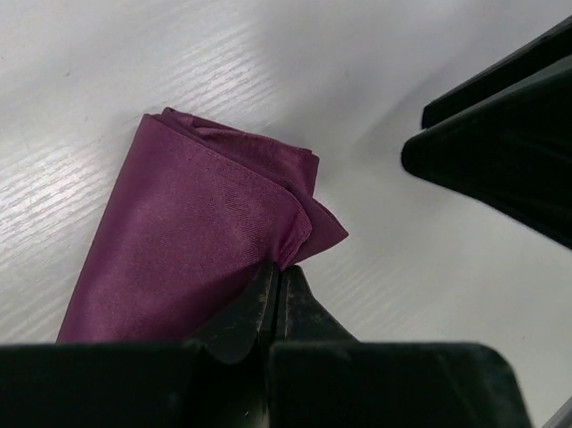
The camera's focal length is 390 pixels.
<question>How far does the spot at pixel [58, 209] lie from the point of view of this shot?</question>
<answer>151 mm.</answer>
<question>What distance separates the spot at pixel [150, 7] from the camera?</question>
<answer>154 mm.</answer>
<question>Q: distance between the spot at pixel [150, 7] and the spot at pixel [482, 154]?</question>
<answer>133 mm.</answer>
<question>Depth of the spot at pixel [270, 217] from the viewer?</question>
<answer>145 mm.</answer>
